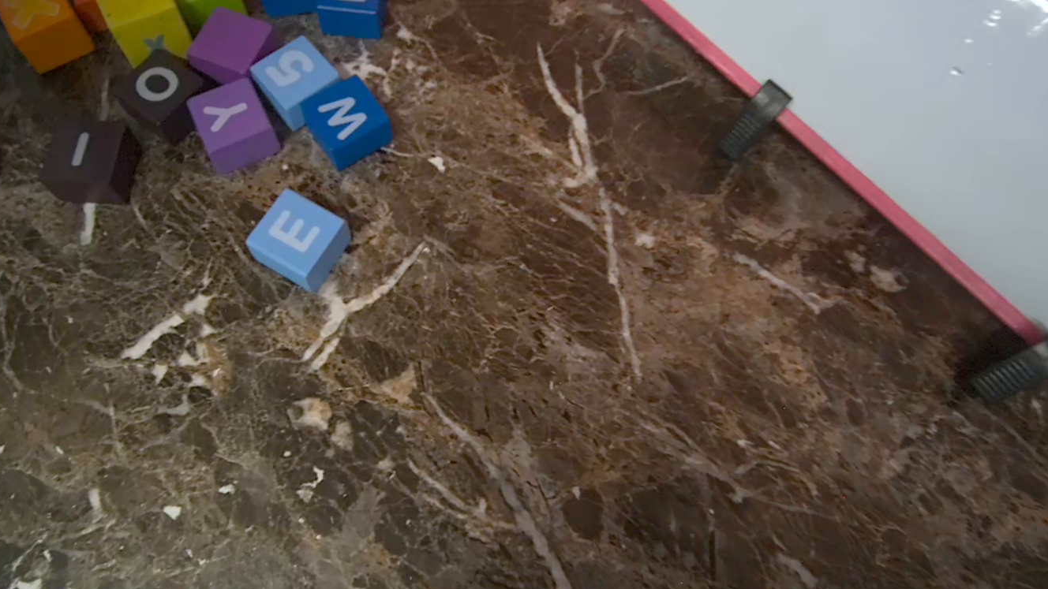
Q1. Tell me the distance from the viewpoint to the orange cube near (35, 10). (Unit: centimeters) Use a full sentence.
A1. From the viewpoint of this photo, the orange cube near (35, 10) is 24.4 centimeters away.

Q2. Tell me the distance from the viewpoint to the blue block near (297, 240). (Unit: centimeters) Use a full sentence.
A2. From the viewpoint of this photo, the blue block near (297, 240) is 21.7 centimeters away.

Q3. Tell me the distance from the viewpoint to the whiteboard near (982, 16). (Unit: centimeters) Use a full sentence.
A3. From the viewpoint of this photo, the whiteboard near (982, 16) is 19.2 centimeters away.

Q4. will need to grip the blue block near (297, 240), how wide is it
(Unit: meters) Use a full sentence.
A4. The real-world width of the blue block near (297, 240) is close to 0.034 meters.

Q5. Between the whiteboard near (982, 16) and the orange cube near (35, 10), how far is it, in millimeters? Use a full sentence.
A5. The distance from the orange cube near (35, 10) to the whiteboard near (982, 16) is 390 millimeters.

